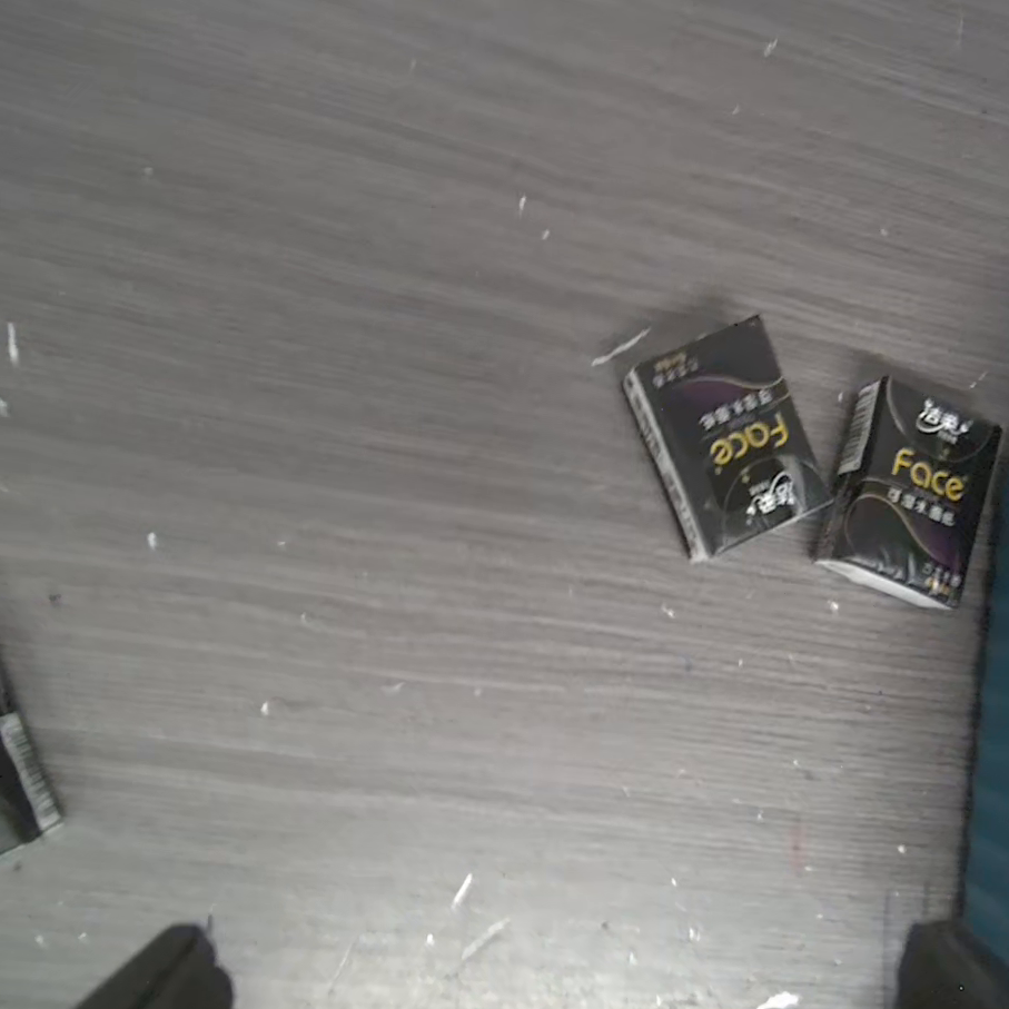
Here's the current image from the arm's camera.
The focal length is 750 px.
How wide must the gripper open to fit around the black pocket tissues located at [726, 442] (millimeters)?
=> That'd be about 49 mm.
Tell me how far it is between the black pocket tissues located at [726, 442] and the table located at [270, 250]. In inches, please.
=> The distance is about 6.1 in.
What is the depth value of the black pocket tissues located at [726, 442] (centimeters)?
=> About 23.7 cm.
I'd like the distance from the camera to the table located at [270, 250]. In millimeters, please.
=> The depth is 237 mm.
